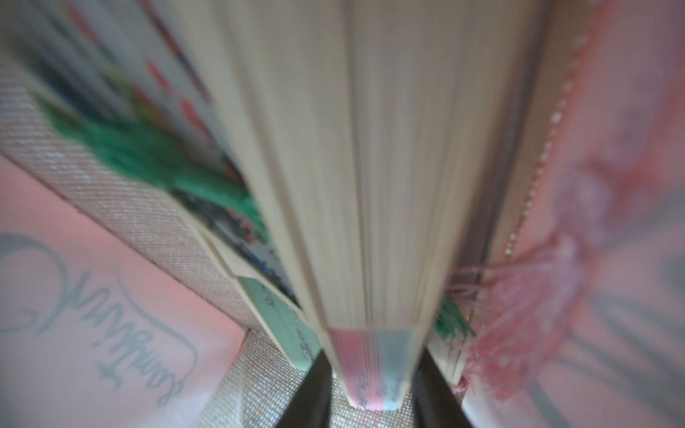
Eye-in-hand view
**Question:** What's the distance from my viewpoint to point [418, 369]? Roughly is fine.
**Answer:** 3 inches

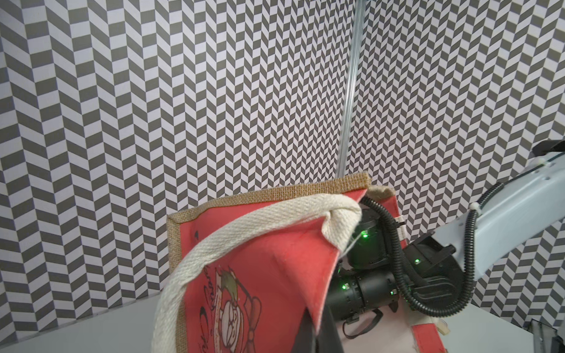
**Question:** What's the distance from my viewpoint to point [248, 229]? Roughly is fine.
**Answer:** 4 inches

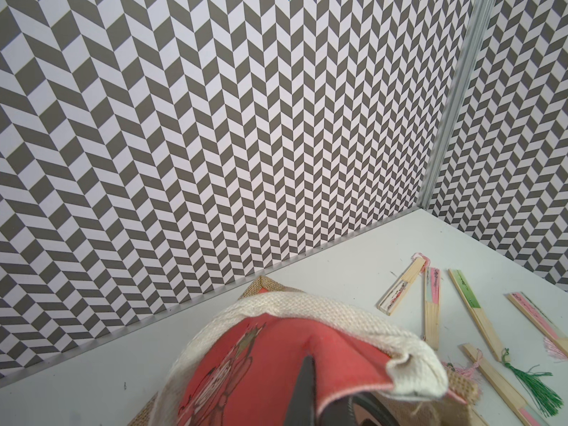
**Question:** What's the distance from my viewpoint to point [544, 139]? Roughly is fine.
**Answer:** 20 inches

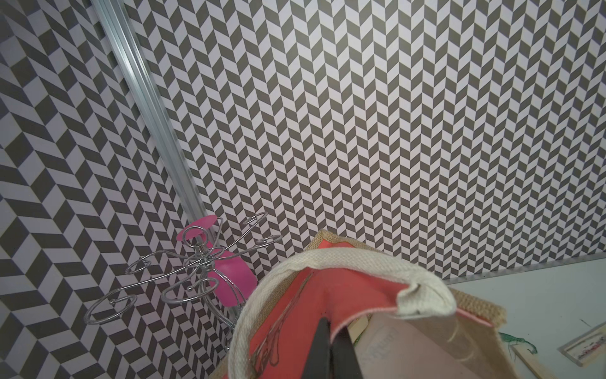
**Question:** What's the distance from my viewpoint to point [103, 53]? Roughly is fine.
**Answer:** 14 inches

